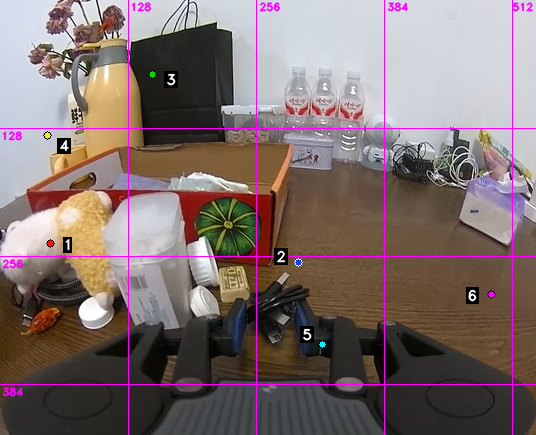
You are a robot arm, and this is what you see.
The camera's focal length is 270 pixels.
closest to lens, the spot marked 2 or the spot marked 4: spot marked 2
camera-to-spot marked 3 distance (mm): 548
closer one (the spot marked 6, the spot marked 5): spot marked 5
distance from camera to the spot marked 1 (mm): 165
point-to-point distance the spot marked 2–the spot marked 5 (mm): 162
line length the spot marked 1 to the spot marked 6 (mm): 405
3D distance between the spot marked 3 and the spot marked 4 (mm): 625
